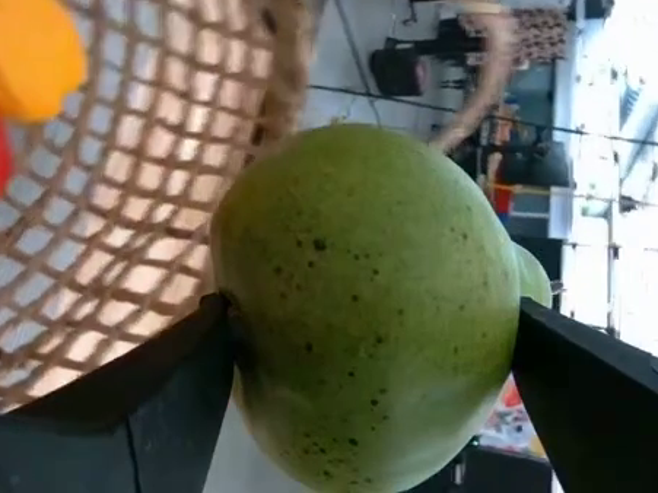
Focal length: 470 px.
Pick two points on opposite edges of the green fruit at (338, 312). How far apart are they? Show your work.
True size ≈ 5.8 cm
Opposite edges: (241, 329), (518, 282)
Size in the image = √((518 - 241)² + (329 - 282)²) = 281 px
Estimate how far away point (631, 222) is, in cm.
358.8
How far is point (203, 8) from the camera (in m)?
0.287
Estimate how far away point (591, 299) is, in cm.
364.8
